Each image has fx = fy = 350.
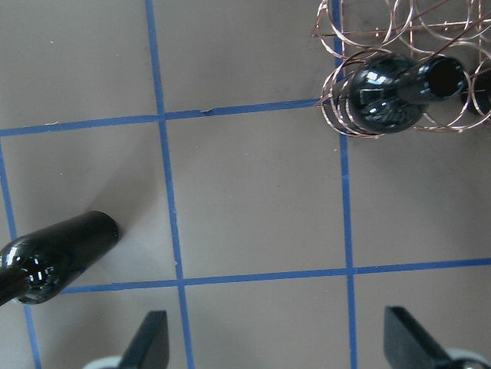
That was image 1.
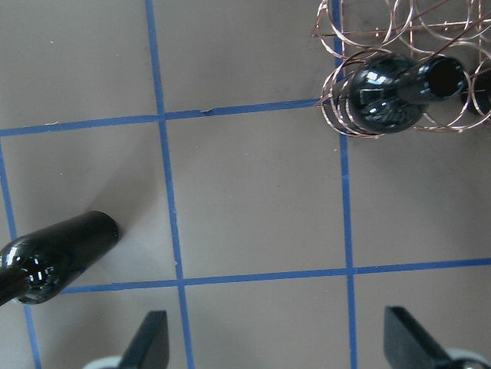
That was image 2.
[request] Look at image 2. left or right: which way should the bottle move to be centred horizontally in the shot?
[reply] right
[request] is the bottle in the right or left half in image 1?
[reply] left
